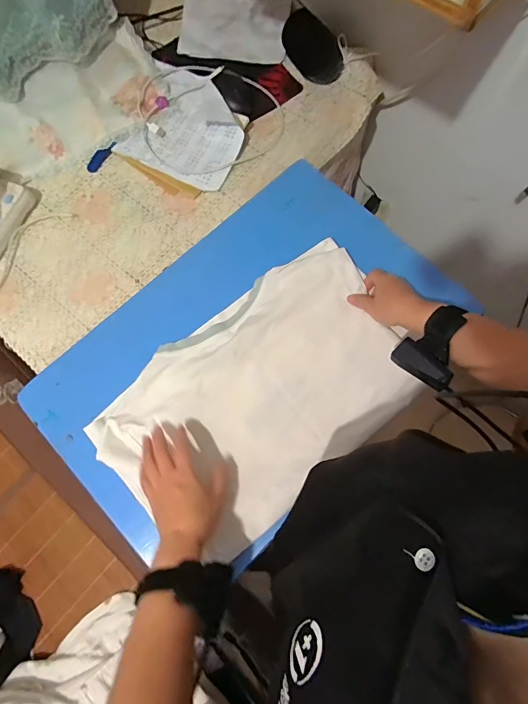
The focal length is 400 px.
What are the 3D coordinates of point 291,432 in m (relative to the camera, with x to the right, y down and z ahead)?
(0.038, 0.112, 0.550)

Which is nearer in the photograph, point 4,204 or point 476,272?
point 4,204

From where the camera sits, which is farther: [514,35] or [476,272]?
[476,272]

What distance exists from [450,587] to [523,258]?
940 millimetres

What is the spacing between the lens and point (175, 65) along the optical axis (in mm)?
760

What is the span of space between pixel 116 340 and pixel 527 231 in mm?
852

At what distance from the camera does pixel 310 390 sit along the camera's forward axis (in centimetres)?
56.6

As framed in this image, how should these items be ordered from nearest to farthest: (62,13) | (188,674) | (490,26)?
(188,674)
(490,26)
(62,13)

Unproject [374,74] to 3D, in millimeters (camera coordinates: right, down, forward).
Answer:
(209, -524, 747)

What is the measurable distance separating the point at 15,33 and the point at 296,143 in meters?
0.493

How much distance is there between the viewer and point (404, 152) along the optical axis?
89.2 cm

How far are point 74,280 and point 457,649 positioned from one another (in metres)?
0.670

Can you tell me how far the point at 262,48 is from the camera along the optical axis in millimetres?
799

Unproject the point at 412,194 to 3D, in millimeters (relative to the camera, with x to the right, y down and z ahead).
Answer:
(363, -384, 965)

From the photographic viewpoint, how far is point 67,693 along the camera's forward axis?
73.7 cm

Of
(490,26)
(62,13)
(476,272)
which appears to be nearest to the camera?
(490,26)

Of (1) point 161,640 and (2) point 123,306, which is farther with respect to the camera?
(2) point 123,306

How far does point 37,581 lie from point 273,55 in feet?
3.894

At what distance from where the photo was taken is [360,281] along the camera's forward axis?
600 mm

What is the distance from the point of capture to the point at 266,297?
59.6cm

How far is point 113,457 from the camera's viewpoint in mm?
532

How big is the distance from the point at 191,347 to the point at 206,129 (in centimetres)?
41.7

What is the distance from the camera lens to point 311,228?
0.691 meters
